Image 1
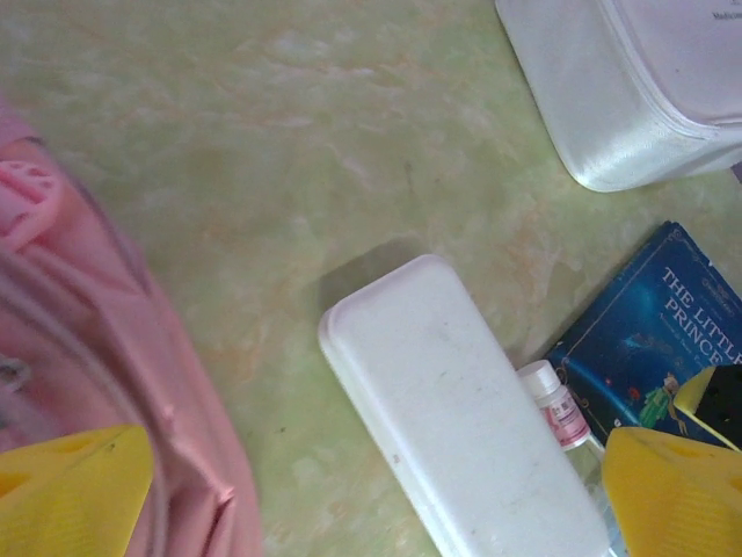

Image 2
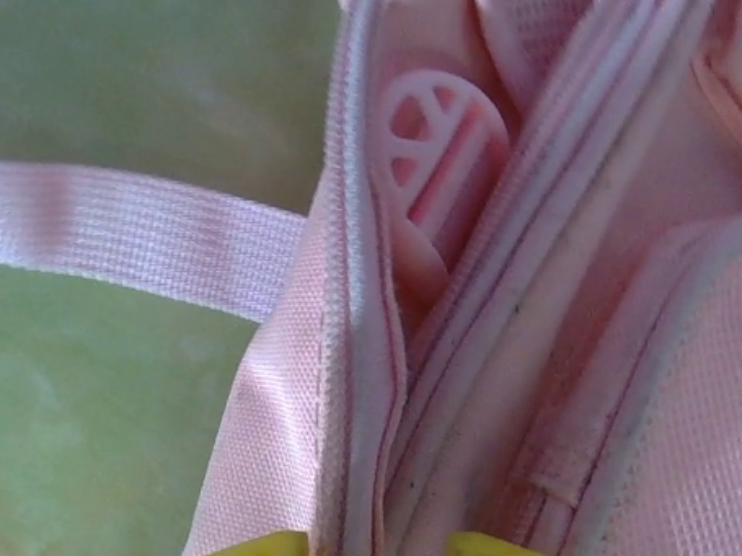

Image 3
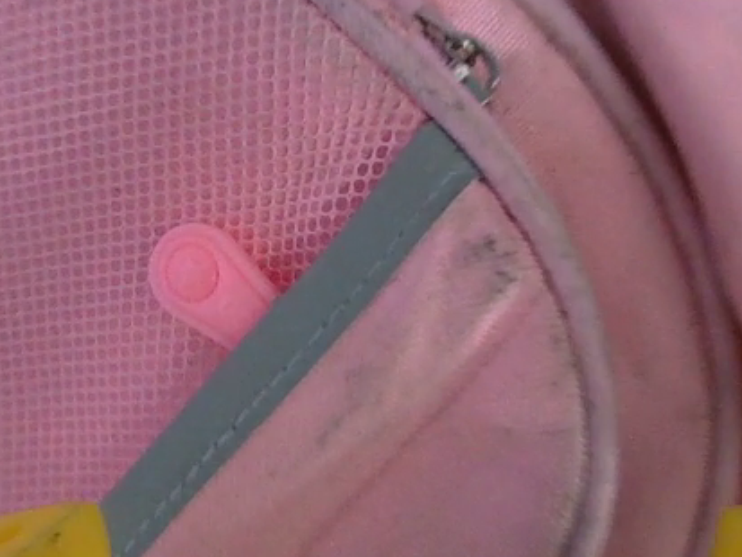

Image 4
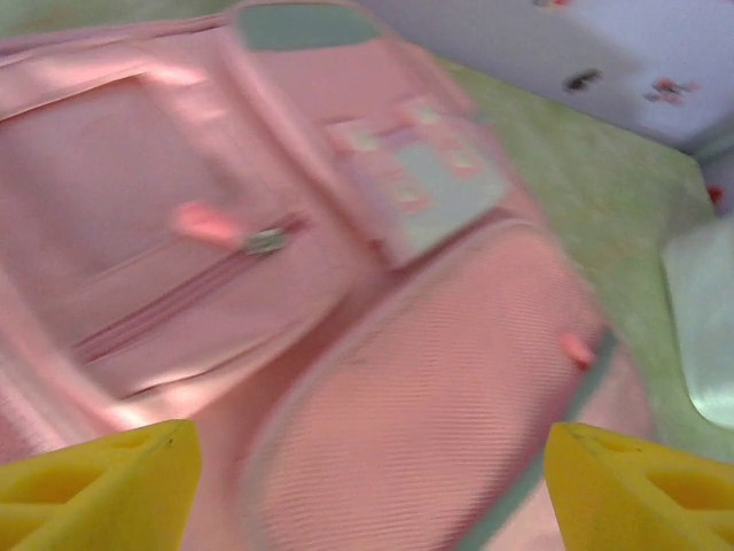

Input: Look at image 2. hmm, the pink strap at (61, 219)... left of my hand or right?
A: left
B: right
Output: A
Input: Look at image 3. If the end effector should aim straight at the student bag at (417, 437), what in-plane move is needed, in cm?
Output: right by 0.1 centimetres / up by 0.4 centimetres
